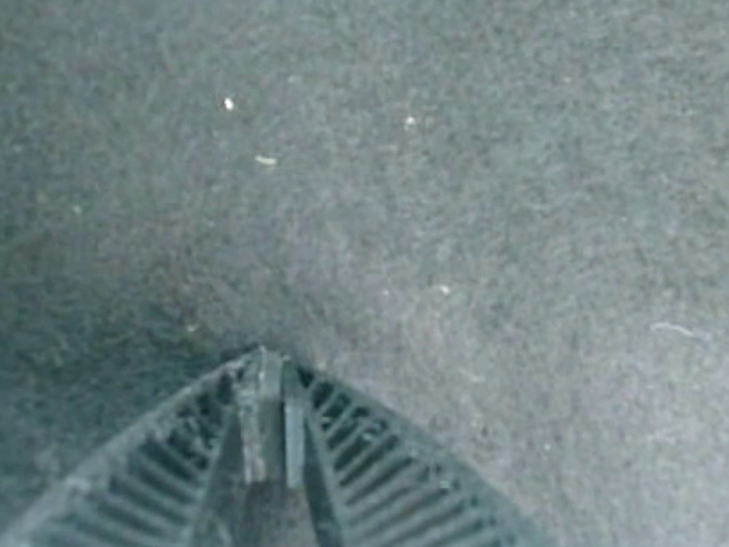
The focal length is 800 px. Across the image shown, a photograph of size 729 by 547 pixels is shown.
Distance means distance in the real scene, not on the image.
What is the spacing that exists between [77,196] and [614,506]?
0.112 metres

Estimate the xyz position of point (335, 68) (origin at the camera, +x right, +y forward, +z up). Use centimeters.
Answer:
(-0.5, 15.0, 3.9)

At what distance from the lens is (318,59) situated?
15.0 centimetres

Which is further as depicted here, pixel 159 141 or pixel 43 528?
pixel 159 141

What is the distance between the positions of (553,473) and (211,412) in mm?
69

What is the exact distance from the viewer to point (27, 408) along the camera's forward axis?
133mm

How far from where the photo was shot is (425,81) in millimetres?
154

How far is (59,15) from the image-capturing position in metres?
0.138

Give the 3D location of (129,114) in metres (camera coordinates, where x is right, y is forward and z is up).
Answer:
(-0.041, 0.140, 0.028)

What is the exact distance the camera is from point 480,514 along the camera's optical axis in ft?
0.312

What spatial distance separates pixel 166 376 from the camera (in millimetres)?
137

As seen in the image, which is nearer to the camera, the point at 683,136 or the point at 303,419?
the point at 303,419

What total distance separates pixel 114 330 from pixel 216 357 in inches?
0.70

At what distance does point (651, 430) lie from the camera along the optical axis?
0.504 feet

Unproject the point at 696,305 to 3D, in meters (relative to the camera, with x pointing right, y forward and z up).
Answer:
(0.064, 0.157, -0.006)

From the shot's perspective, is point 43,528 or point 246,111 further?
point 246,111

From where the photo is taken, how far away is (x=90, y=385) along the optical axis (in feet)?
0.442

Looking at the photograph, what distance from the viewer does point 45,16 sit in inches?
5.40

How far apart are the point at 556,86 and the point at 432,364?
2.45 inches
